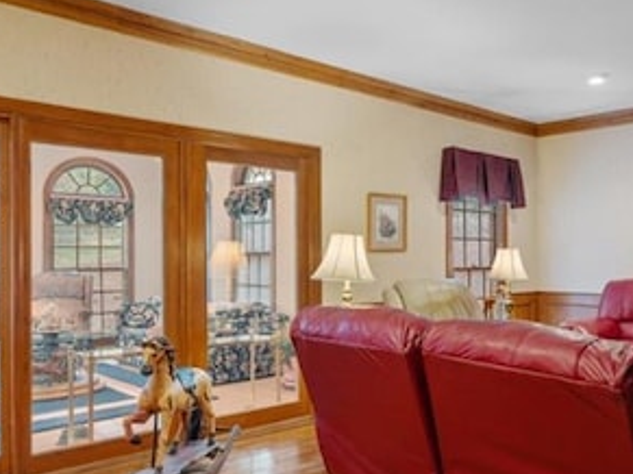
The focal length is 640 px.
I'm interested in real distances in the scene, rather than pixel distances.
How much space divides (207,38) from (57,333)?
6.57ft

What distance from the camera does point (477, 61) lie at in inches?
180

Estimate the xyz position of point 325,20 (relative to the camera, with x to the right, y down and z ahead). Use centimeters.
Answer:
(8, -131, 399)

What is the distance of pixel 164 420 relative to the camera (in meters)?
3.44

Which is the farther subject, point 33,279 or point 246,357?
point 246,357

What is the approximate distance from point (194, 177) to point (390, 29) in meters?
1.57

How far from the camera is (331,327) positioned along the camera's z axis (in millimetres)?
2670

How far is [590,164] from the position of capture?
20.1ft

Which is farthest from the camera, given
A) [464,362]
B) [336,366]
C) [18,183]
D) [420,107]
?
[420,107]

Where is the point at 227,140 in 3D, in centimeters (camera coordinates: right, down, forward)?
(-54, -64, 448)

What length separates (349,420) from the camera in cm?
278

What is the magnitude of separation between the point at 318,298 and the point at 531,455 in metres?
2.97

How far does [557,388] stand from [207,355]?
306cm

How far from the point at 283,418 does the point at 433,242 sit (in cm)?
204

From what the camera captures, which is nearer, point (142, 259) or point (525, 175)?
point (142, 259)

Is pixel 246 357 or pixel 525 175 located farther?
pixel 525 175

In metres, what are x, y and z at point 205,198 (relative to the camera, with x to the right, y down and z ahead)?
(-0.67, -0.24, 4.44)

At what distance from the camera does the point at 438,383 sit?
2203 millimetres

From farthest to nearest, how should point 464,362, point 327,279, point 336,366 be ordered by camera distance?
point 327,279, point 336,366, point 464,362

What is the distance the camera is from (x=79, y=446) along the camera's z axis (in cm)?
400

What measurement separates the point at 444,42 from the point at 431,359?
2709 mm

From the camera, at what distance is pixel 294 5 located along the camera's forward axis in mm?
3792

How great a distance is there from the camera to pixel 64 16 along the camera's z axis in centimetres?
392
